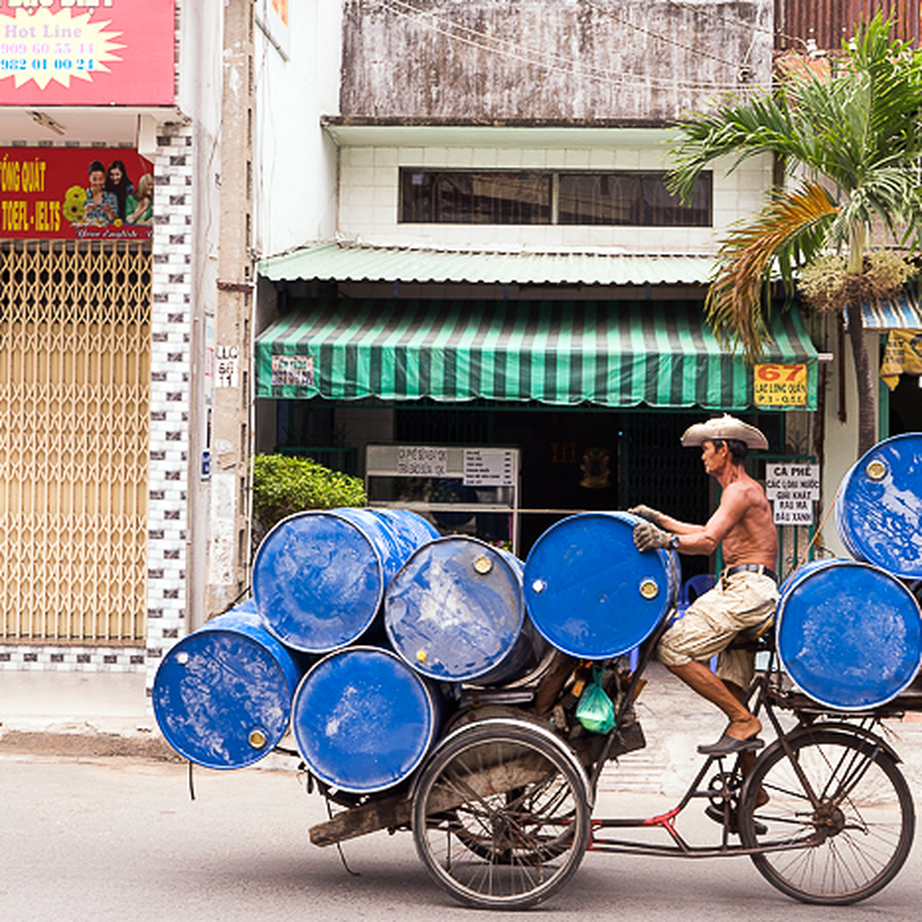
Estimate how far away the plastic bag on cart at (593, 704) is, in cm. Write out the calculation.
Edges: (593, 666), (605, 734)
True span: about 28.1 cm
Apparent span = sqrt((605 - 593)^2 + (734 - 666)^2) = 69 px
Focal length: about 1170 px
Distance from the camera = focal length * true span / apparent span = 1170 * 28.1 / 69 = 476.5 cm
